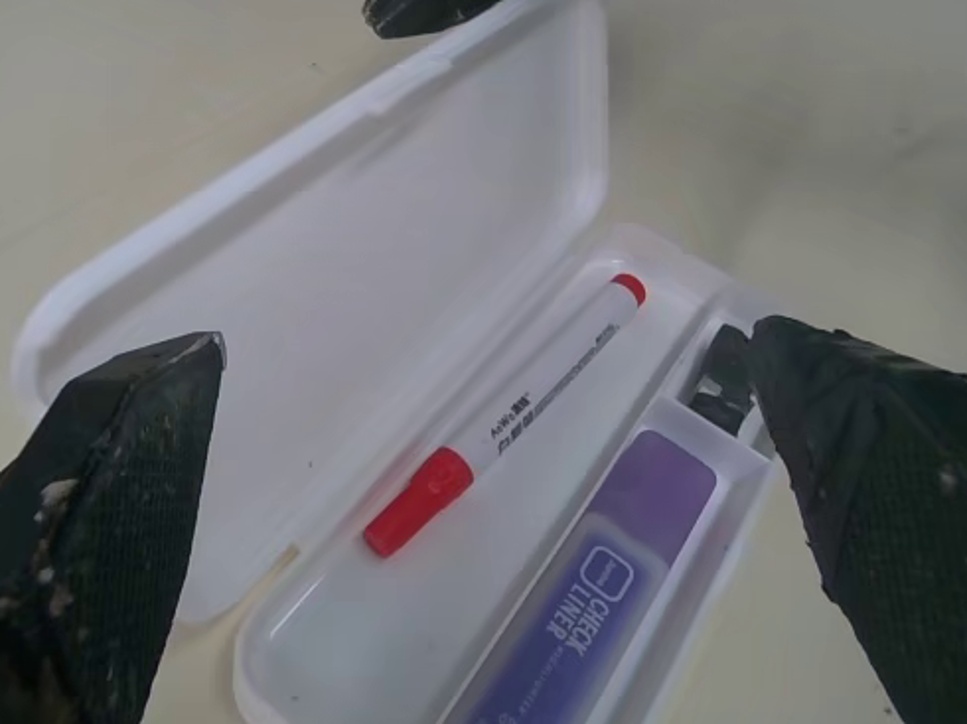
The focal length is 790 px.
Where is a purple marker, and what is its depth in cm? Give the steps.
Location: (531, 695)
Edges: (533, 589), (622, 648)
Size in the image = √((622 − 533)² + (648 − 589)²) = 107 px
True size ≈ 2.4 cm
Distance from the camera = focal length × true size ÷ size in the image = 790 × 2.4 ÷ 107 = 17.7 cm
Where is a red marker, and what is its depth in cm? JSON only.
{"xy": [456, 464], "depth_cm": 21.0}
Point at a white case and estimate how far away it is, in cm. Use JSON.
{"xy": [439, 294], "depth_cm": 23.5}
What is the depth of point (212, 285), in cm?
16.1
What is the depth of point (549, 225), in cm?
27.7
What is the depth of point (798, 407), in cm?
9.0
